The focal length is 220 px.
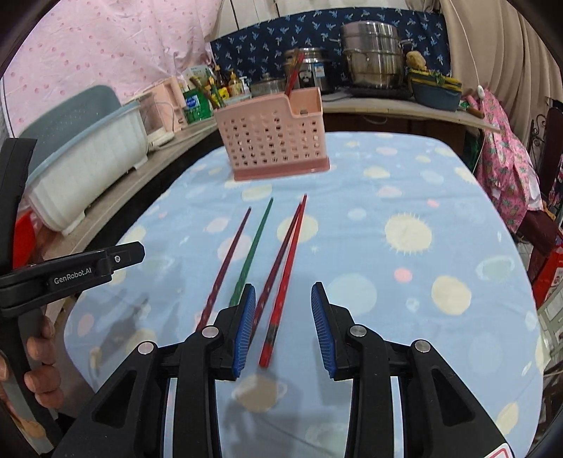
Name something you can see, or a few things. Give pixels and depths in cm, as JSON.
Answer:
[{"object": "bright red chopstick", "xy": [287, 278], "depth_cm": 22.3}, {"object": "holder", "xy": [272, 140], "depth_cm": 34.4}]

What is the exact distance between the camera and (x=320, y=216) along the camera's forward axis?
283 millimetres

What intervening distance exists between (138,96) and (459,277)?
3.009 ft

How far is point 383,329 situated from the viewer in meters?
0.160

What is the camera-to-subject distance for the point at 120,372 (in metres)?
0.048

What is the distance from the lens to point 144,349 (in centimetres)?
6.0

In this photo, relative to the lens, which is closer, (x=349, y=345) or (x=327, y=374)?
(x=349, y=345)

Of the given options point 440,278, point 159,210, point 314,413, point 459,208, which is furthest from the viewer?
point 159,210

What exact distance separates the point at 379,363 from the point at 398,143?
496mm

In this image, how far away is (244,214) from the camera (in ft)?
1.054

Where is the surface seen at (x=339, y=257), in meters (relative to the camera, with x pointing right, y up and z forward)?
(0.061, -0.022, 0.228)

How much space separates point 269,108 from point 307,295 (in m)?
0.282

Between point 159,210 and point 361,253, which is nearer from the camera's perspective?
point 361,253

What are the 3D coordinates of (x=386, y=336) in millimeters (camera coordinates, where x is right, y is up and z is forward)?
(87, -84, 155)

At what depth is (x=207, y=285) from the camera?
0.237 m

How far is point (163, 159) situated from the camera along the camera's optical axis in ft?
1.578

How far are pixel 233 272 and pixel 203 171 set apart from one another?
0.350 meters

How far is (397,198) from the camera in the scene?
0.277m
